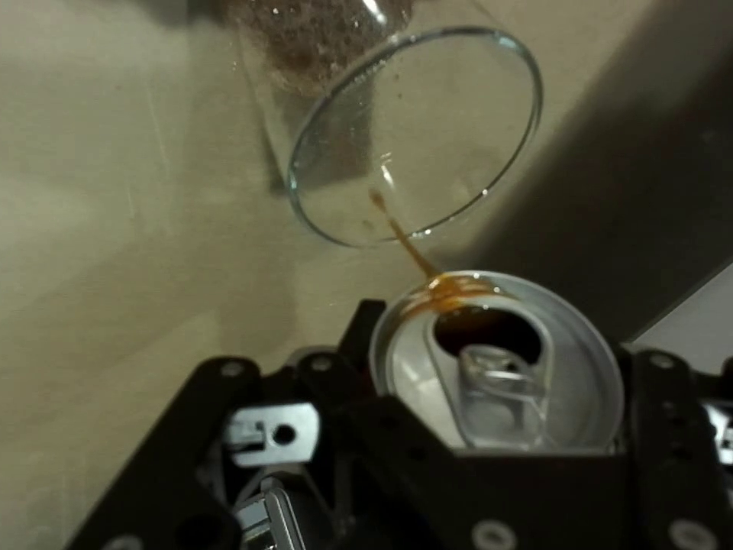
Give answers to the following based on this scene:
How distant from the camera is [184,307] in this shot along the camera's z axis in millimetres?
426

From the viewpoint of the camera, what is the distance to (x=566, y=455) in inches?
3.87

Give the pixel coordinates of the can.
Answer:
(497, 367)

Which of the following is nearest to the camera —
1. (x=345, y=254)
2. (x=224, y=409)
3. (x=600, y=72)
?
(x=224, y=409)

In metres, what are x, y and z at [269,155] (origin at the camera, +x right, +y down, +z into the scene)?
(-0.059, -0.073, 0.341)

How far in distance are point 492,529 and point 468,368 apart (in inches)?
2.87

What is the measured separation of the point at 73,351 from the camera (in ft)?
1.370

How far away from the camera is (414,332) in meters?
0.155

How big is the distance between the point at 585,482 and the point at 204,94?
10.41 inches

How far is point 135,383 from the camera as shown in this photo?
486 mm

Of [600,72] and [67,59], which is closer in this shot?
[67,59]

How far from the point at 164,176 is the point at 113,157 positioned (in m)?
0.031

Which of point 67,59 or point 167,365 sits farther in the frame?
point 167,365

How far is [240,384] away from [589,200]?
0.484m

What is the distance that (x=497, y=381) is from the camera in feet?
0.463

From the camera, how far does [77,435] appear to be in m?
0.517

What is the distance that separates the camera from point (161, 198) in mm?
334

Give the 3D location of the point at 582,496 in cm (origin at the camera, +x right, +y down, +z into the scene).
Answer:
(3.4, 3.5, 9.0)
